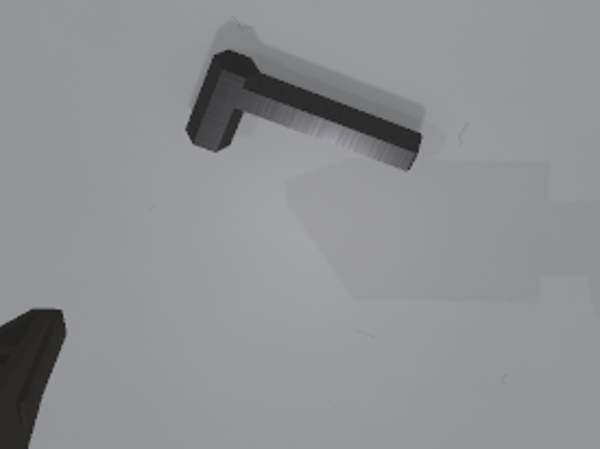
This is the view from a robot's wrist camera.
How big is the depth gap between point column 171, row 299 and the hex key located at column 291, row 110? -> About 0.036 m.
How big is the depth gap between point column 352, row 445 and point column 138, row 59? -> About 0.051 m.
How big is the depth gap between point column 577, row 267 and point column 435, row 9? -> About 0.028 m.
